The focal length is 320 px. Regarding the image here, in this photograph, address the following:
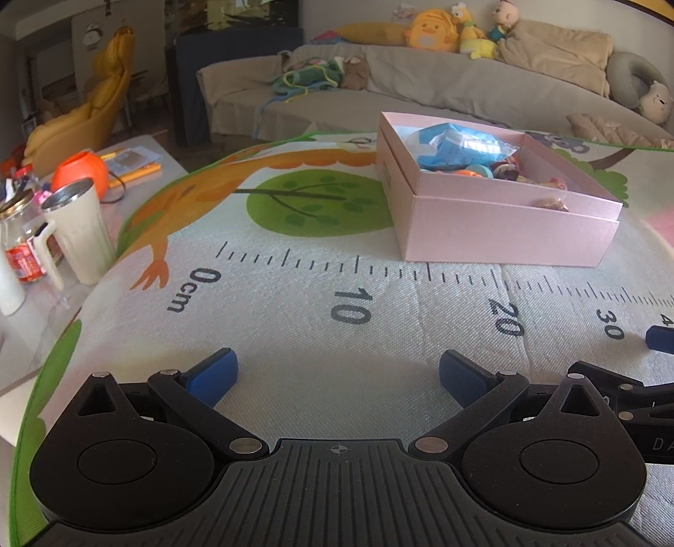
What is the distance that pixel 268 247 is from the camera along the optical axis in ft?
0.758

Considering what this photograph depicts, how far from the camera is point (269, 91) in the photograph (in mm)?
1391

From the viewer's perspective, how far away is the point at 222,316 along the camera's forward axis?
0.177 m

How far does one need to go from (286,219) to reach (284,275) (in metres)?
0.072

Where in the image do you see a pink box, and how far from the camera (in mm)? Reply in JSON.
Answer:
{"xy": [505, 229], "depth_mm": 199}

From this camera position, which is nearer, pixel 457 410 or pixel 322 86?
pixel 457 410

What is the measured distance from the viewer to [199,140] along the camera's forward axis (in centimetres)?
185.5

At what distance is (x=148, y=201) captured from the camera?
0.477 meters

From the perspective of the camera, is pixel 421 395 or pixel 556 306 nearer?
pixel 421 395

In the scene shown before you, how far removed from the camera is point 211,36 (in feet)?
4.858

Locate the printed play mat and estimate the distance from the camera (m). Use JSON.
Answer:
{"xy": [295, 328], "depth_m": 0.173}

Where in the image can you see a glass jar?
[20,235]

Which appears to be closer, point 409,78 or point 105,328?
point 105,328

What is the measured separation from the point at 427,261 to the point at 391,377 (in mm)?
100

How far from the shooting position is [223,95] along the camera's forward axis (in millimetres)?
1585

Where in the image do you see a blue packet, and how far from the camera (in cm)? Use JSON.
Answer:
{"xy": [459, 147], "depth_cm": 25.4}

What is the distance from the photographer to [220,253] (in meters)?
0.223

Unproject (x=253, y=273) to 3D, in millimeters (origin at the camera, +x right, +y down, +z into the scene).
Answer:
(-57, -3, 208)

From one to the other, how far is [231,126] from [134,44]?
1001 millimetres

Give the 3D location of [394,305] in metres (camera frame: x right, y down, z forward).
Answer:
(0.034, 0.016, 0.189)

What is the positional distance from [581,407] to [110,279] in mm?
299

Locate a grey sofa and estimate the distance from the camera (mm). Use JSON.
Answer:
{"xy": [422, 92], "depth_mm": 1237}

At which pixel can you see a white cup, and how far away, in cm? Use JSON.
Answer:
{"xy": [80, 235], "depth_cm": 31.0}
